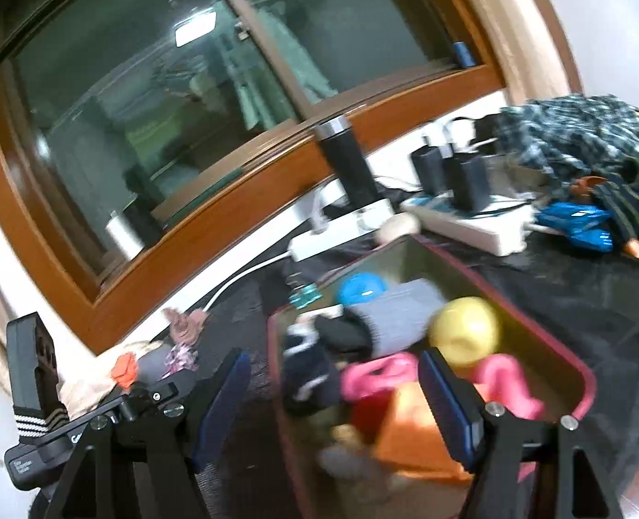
[request] closest to cam between the spot at pixel [181, 342] and the spot at pixel [538, 348]?
[reply] spot at pixel [538, 348]
[request] Compute the depth of the spot at pixel [349, 335] in camera coordinates. Use centimeters.
[reply] 19.9
[request] Give me the range from the camera to the spot at pixel [229, 243]. Use centimeters.
[reply] 61.5
[request] Which is at less depth: the spot at pixel [331, 233] or the spot at pixel [195, 65]?
[reply] spot at pixel [331, 233]
